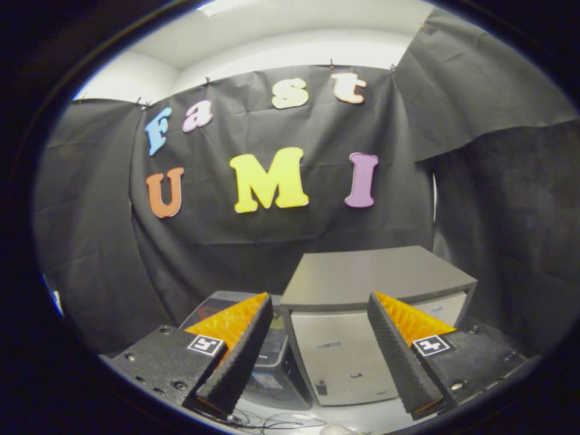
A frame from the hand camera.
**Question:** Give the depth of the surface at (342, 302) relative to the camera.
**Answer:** ~26.0 cm

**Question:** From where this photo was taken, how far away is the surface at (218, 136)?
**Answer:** ~92.4 cm

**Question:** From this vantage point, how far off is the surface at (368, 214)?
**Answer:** ~85.1 cm

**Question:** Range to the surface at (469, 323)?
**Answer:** ~42.3 cm

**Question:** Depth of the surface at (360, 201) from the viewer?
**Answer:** ~84.4 cm

